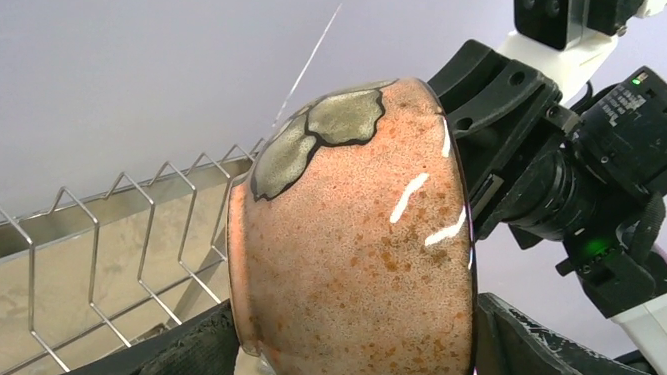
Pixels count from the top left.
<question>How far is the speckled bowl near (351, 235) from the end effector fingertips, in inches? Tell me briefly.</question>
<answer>About 1.8 in straight-line.</answer>
